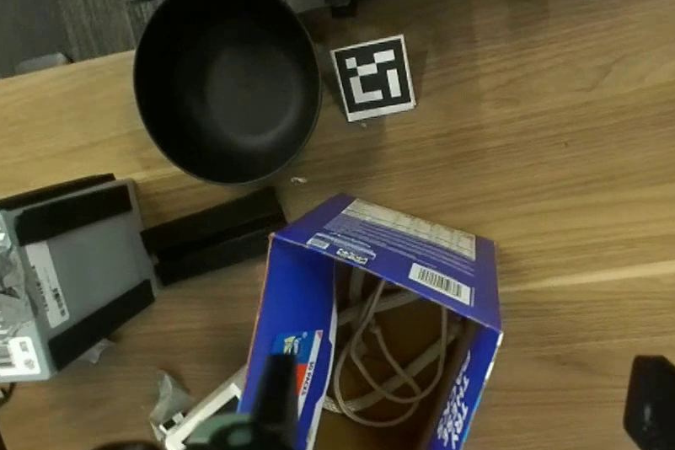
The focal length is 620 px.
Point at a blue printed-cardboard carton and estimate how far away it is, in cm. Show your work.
Pixel: (430, 259)
Edge pixels: (260, 311), (483, 388)
Span in pixels = √((483 - 260)² + (388 - 311)²) = 236 px
Real span ≈ 16.5 cm
Depth = focal length × real span / span in pixels = 620 × 16.5 / 236 = 43.3 cm
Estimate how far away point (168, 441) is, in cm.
69.0
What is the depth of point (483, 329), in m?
0.473
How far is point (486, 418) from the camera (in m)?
0.678
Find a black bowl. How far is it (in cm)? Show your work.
Pixel: (227, 66)
Edge pixels: (134, 84), (319, 84)
Span in pixels = 319 - 134 = 185 px
Real span ≈ 16.7 cm
Depth = focal length × real span / span in pixels = 620 × 16.7 / 185 = 56.0 cm
